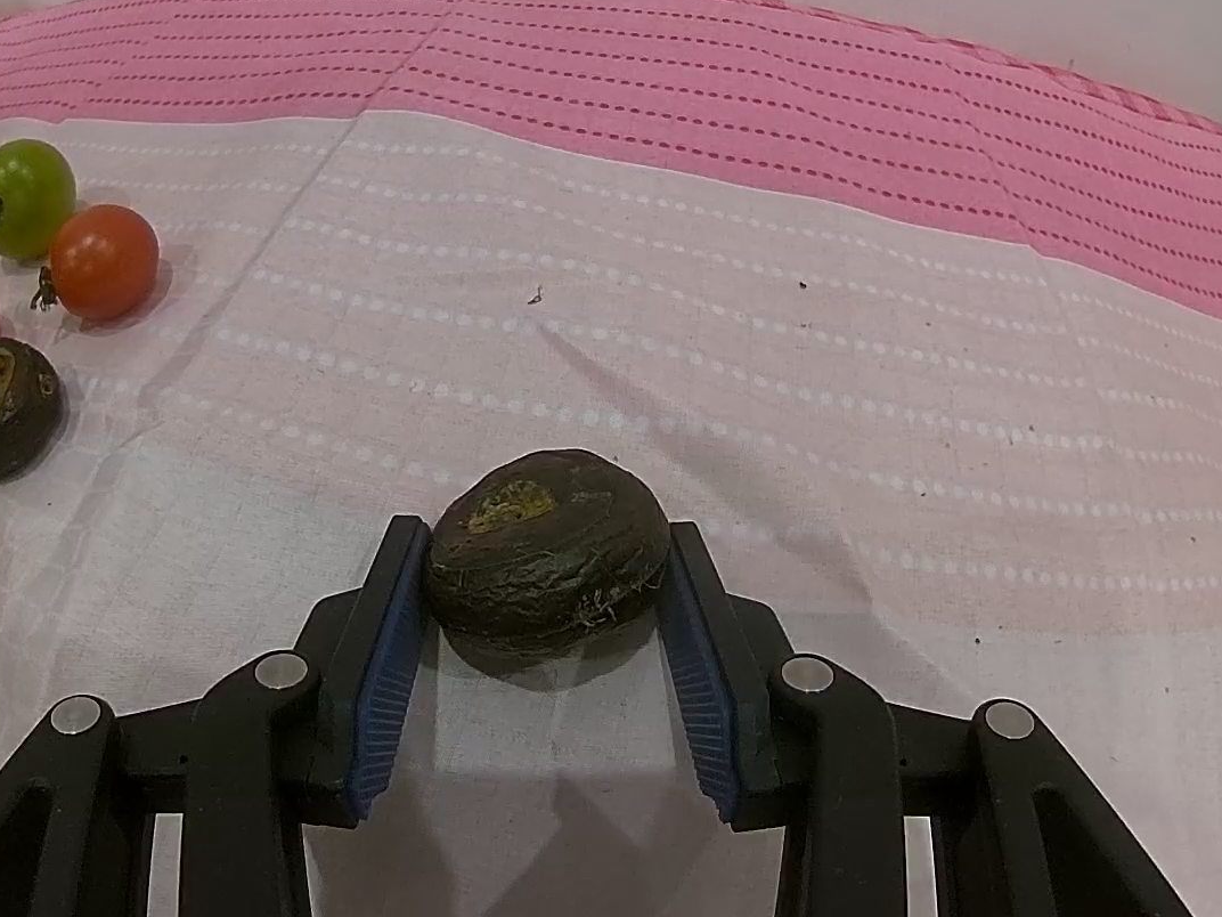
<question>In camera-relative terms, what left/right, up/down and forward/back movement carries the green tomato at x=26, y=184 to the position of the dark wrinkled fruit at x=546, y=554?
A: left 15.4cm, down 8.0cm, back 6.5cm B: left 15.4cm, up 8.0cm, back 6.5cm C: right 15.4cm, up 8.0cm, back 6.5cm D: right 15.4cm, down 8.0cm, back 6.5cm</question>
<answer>D</answer>
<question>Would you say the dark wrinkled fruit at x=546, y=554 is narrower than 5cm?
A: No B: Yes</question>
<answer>B</answer>
